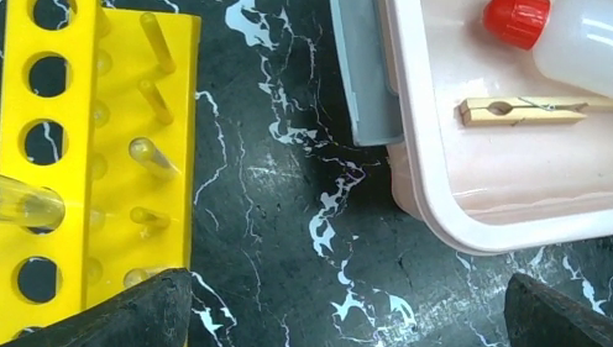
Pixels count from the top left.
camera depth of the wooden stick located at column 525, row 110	36.1 cm
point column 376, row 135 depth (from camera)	23.4 cm
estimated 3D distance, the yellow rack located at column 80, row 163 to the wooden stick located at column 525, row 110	27.8 cm
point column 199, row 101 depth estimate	35.9 cm
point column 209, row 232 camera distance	34.8 cm
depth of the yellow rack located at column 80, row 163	25.8 cm
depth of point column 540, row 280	36.2 cm
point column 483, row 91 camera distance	37.3 cm
